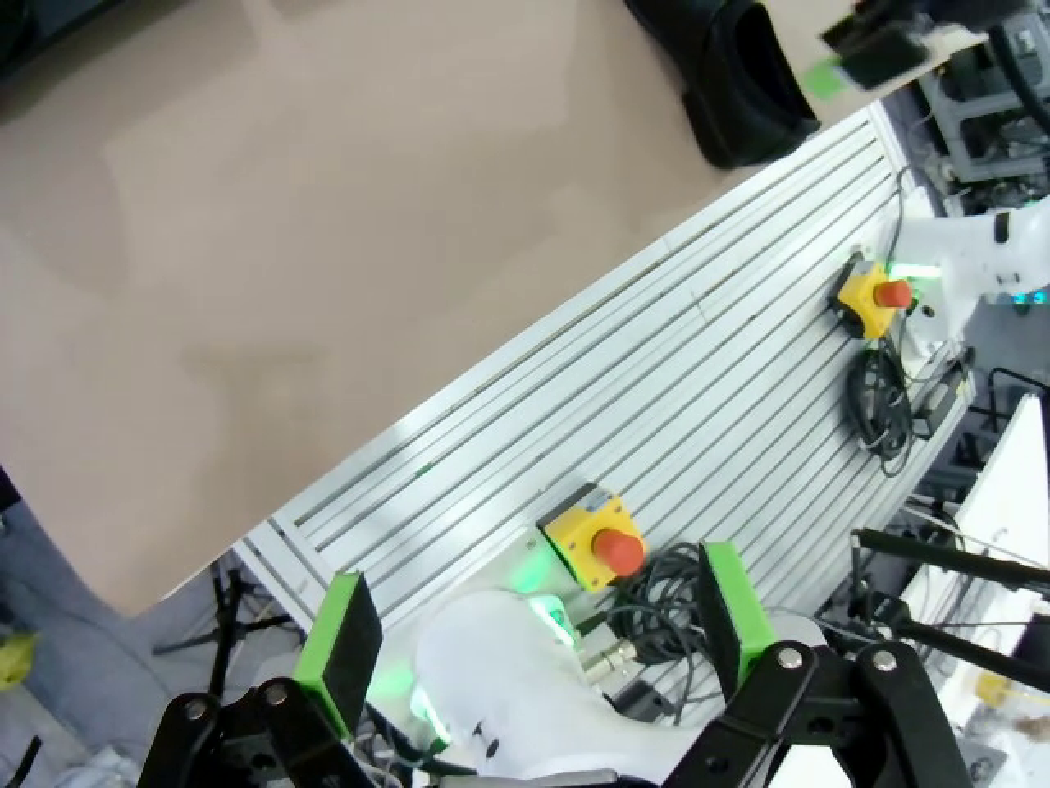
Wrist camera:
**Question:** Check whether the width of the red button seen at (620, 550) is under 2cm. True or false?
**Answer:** False

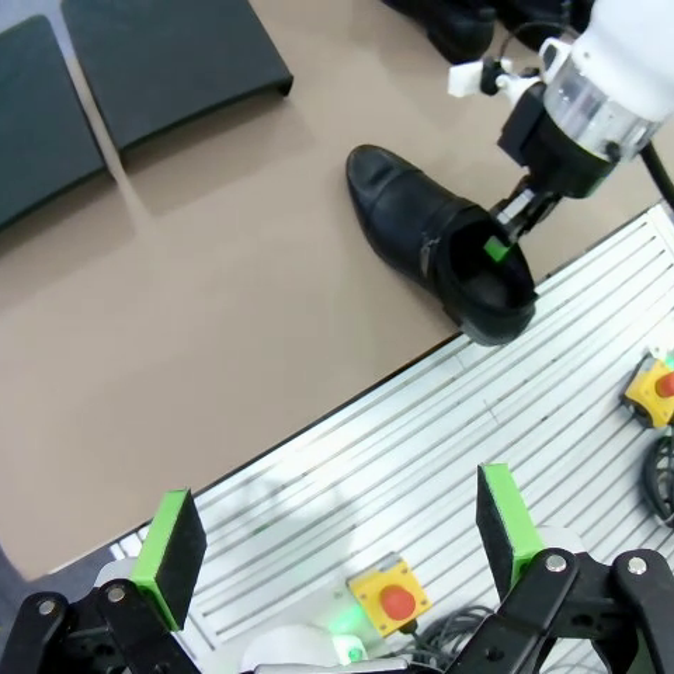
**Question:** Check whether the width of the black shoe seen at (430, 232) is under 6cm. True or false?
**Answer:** False

